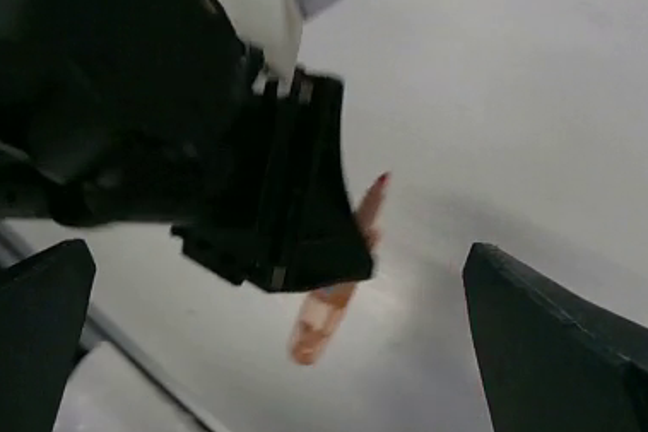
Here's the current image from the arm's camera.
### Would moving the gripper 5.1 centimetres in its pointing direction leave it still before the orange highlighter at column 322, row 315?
yes

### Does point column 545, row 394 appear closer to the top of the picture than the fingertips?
no

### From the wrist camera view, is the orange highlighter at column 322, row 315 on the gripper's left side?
no

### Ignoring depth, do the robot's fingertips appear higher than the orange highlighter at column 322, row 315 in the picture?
yes

